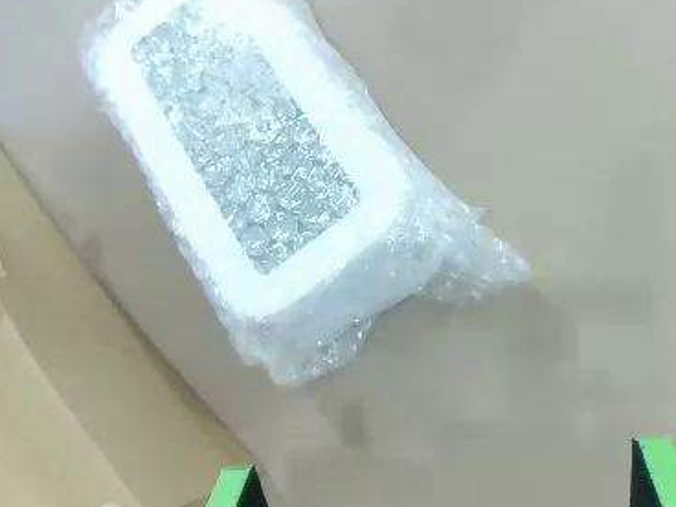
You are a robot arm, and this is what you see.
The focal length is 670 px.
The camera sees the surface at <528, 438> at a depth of 232 millimeters.
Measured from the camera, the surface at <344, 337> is 247 millimeters away.
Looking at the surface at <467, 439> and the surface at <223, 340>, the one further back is the surface at <223, 340>.
